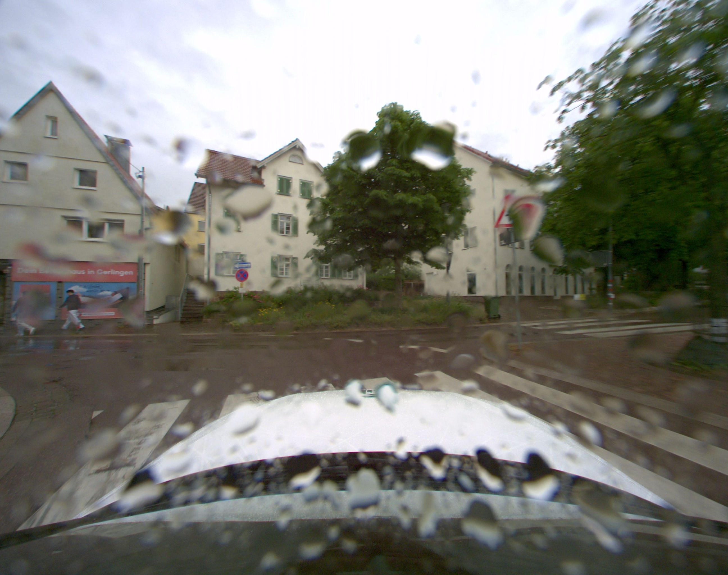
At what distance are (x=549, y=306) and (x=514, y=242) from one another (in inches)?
290

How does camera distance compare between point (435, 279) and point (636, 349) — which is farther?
point (435, 279)

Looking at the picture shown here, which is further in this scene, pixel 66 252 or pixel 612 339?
pixel 66 252

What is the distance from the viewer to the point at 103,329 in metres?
13.4

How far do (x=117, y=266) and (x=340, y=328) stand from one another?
12.4 m

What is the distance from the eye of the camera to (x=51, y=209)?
43.0 ft

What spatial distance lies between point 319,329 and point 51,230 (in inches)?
557

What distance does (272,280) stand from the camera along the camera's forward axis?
1715 centimetres

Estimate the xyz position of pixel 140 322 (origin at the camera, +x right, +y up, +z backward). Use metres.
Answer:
(-11.47, -1.81, -13.66)

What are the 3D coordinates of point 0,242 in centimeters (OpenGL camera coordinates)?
(-1702, 197, -1258)

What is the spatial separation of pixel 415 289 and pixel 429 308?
14474 millimetres

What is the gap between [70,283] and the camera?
13.4 meters

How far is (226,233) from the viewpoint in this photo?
632 inches

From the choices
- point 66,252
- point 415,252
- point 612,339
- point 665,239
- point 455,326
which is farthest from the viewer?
point 665,239

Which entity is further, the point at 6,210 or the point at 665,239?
the point at 665,239

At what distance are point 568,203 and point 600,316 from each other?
9.55 m

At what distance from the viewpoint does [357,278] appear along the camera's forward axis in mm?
19772

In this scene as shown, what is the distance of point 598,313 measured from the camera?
1353 centimetres

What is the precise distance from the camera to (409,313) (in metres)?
11.9

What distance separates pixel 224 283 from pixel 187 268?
1209 cm

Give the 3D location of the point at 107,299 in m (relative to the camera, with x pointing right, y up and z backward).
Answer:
(-13.22, -0.67, -13.78)

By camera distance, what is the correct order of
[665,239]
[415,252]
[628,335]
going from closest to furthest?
[628,335] → [415,252] → [665,239]

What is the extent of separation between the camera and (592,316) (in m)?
12.6
